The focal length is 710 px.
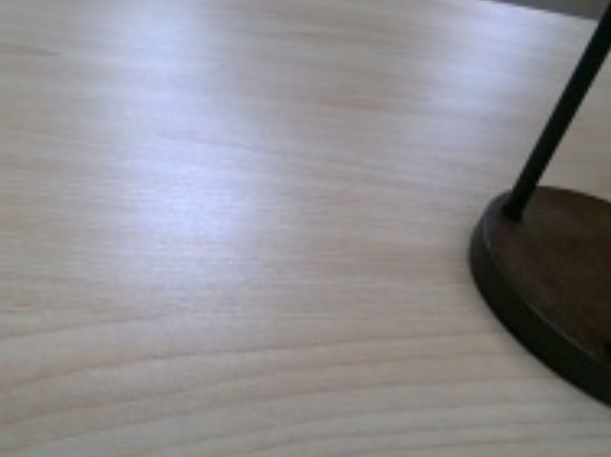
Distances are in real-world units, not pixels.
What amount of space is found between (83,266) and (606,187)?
24.3 centimetres

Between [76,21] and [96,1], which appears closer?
[76,21]

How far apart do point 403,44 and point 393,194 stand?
171 mm

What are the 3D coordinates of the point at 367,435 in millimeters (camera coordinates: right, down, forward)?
(14, 49, 169)

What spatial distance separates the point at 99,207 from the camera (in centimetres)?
20.7

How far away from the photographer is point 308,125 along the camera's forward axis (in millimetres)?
292

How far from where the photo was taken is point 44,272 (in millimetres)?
179

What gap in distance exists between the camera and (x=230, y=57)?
0.324 metres

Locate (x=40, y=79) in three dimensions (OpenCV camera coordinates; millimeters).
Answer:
(-99, -56, 257)

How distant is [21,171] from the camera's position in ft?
0.690

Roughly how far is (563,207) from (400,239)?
6.8 cm

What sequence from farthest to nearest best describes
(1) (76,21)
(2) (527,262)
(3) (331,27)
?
(3) (331,27) > (1) (76,21) > (2) (527,262)

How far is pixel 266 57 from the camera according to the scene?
336mm

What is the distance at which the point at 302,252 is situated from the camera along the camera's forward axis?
0.723 ft

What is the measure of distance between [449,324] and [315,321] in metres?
0.043

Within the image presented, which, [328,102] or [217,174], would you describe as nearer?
[217,174]

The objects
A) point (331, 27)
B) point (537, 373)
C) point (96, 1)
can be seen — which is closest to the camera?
point (537, 373)

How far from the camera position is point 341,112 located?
1.021 feet

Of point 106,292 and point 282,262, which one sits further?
point 282,262

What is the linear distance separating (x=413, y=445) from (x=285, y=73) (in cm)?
20.3

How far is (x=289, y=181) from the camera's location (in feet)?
0.829

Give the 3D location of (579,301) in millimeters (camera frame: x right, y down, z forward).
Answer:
(82, 22, 221)

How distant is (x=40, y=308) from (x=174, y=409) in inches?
1.70
